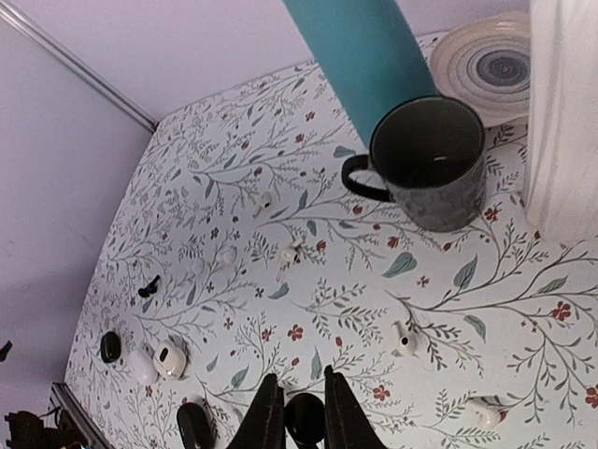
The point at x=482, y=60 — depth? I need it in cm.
30.9 cm

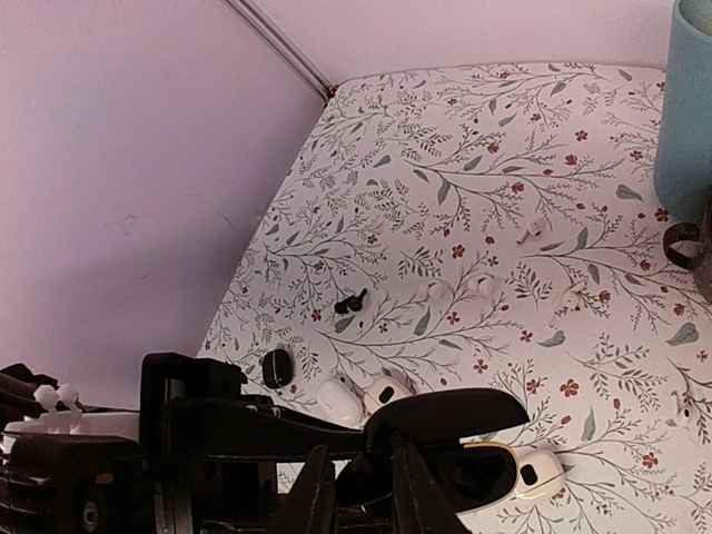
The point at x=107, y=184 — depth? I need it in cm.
52.1 cm

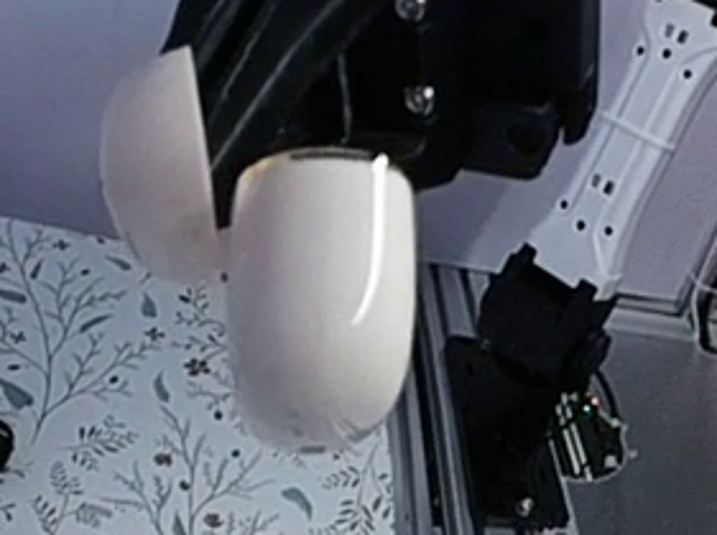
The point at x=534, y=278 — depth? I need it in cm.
56.0 cm

